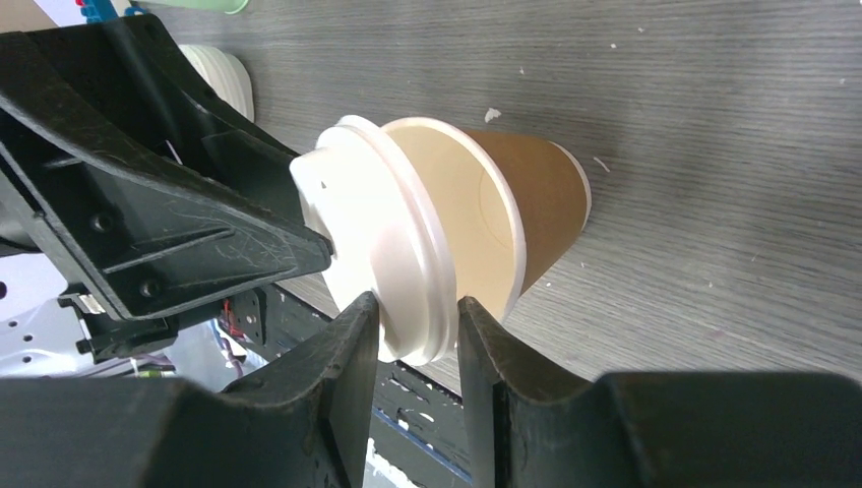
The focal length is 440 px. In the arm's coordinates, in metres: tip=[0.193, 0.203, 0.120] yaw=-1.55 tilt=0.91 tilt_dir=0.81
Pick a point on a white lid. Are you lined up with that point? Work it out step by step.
White lid: at (366, 202)
Where the gripper would land if lowered vertically: (561, 240)
Offset right in the picture ≈ 0.000 m
Offset up in the picture ≈ 0.037 m
Picture right, in the arm's axes = (cos(yaw), sin(yaw)) = (cos(-1.55), sin(-1.55)) = (0.021, -1.000)
Picture up, in the arm's axes = (-sin(yaw), cos(yaw)) = (1.000, 0.021)
Move = offset right · picture right + offset up · picture up = 0.000 · (0.021, -1.000) + 0.037 · (1.000, 0.021) = (0.037, 0.001) m
New position = tip + move = (0.193, 0.203) + (0.037, 0.001) = (0.230, 0.204) m
Distance to move = √(0.037² + 0.001²) = 0.037 m
Lined up (within 0.02 m)? 0.037 ≥ 0.02, so no
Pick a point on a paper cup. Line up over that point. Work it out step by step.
Paper cup: at (504, 180)
Where the gripper would land if lowered vertically: (561, 240)
Offset right in the picture ≈ 0.018 m (as if seen from straight overhead; perspective puts the point's pixel left of the landing spot)
Offset up in the picture ≈ 0.041 m
Picture right, in the arm's axes = (cos(yaw), sin(yaw)) = (cos(-1.55), sin(-1.55)) = (0.021, -1.000)
Picture up, in the arm's axes = (-sin(yaw), cos(yaw)) = (1.000, 0.021)
Move = offset right · picture right + offset up · picture up = 0.018 · (0.021, -1.000) + 0.041 · (1.000, 0.021) = (0.041, -0.017) m
New position = tip + move = (0.193, 0.203) + (0.041, -0.017) = (0.234, 0.186) m
Distance to move = √(0.041² + (-0.017)²) = 0.044 m
Lined up before the move (within 0.02 m)? 0.044 ≥ 0.02, so no
